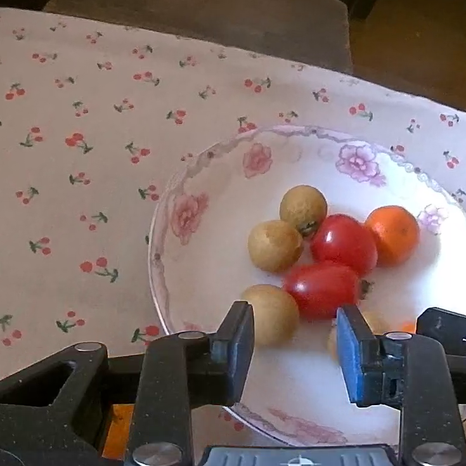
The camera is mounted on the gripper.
How wide is the brown fruit seen at <274, 241> where the fingers would close on it?
Maybe 2.7 centimeters.

Compute the norm of the vector from the red tomato seen at <341, 238> to the floral plate seen at <232, 187>.
My estimate is 6.4 centimeters.

Please tell me the depth of the orange seen at <394, 230> as seen from the camera.
Close to 25.1 centimeters.

How far is the red tomato seen at <341, 238> from where the picture was taken?
23.3 centimeters or so.

